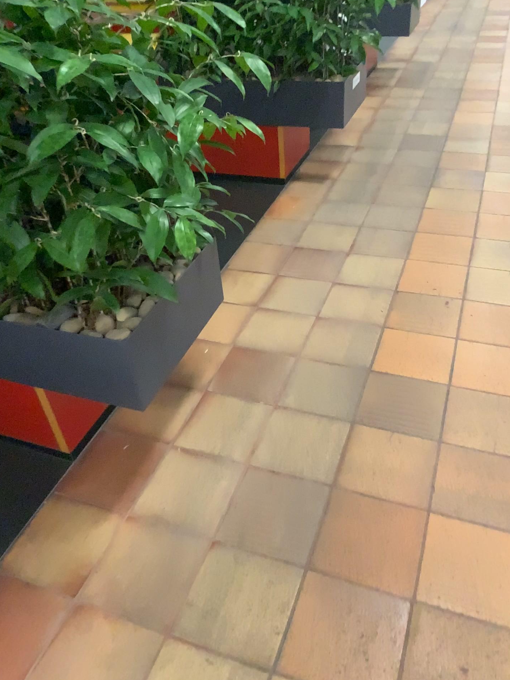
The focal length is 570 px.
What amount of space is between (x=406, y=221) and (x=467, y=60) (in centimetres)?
305

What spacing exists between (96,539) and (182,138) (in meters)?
1.03

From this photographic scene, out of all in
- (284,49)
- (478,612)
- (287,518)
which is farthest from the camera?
(284,49)

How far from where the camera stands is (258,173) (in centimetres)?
317

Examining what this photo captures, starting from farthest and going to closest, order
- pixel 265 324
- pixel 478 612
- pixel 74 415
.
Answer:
1. pixel 265 324
2. pixel 74 415
3. pixel 478 612

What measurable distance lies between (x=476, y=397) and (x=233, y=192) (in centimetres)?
181

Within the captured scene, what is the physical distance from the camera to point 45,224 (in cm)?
131

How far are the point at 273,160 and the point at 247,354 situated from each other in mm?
1509

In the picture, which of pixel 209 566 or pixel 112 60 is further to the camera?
pixel 209 566

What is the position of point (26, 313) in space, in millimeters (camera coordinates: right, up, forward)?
(-566, 66, 1418)

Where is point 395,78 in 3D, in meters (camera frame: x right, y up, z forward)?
(1.13, 2.10, 4.59)

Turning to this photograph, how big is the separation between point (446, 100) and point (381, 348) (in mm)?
2895

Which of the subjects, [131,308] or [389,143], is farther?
[389,143]

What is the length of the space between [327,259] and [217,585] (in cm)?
153

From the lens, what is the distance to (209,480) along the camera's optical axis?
1622 millimetres

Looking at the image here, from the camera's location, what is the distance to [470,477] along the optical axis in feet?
5.12

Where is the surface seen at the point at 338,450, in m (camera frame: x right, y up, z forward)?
(0.24, -0.32, 1.67)

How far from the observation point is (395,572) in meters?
1.37

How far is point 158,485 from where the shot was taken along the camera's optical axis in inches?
63.7

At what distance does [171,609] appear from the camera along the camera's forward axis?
133 cm

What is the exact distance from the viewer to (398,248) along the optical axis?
100 inches

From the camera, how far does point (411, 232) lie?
2647 mm

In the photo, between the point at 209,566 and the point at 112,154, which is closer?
the point at 112,154
